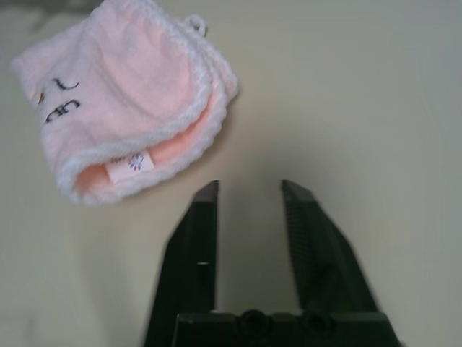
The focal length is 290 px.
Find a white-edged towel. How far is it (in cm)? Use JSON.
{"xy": [123, 108], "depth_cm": 17.1}
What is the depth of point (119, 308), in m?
0.155
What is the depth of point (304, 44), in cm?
21.8
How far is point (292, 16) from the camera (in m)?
0.238
